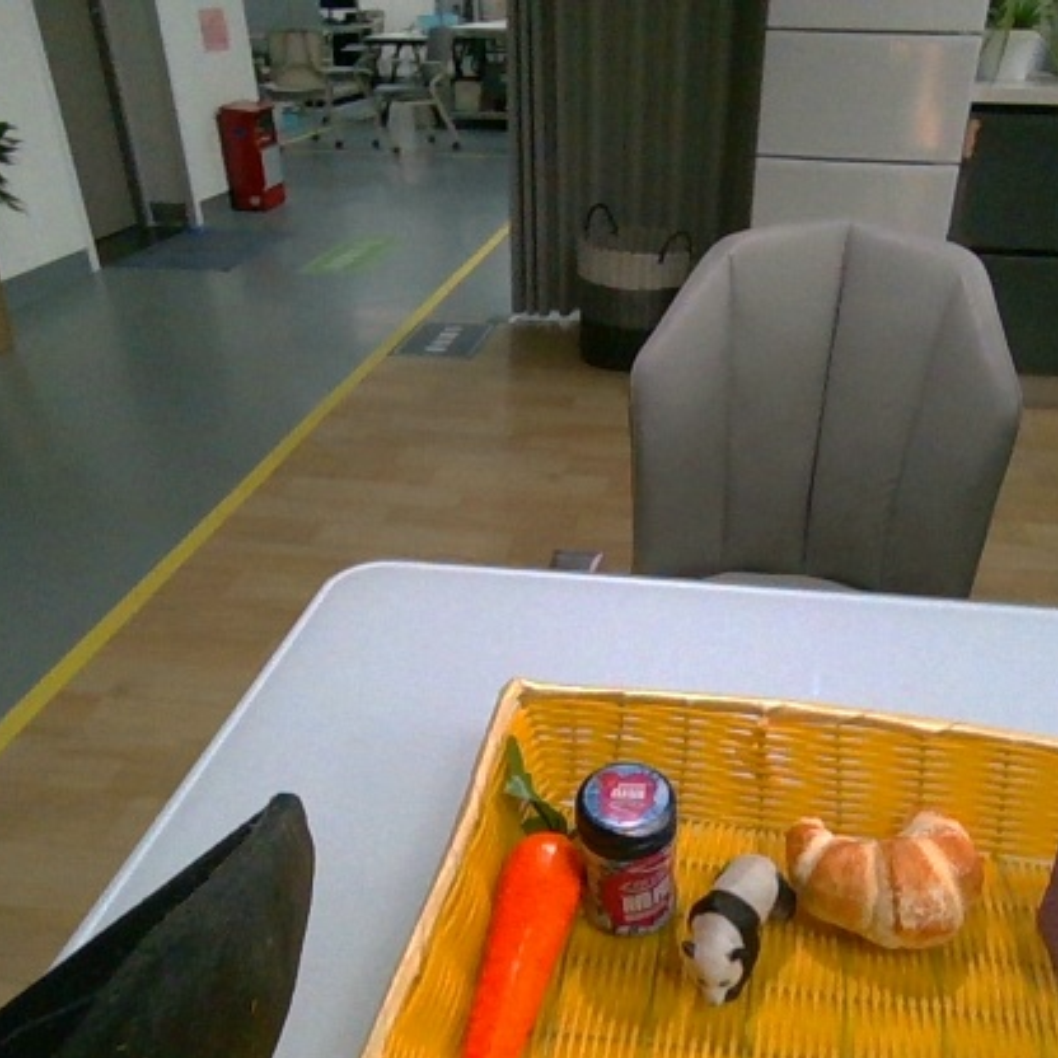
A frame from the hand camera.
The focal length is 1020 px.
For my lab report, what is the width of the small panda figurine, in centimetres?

3.3 cm

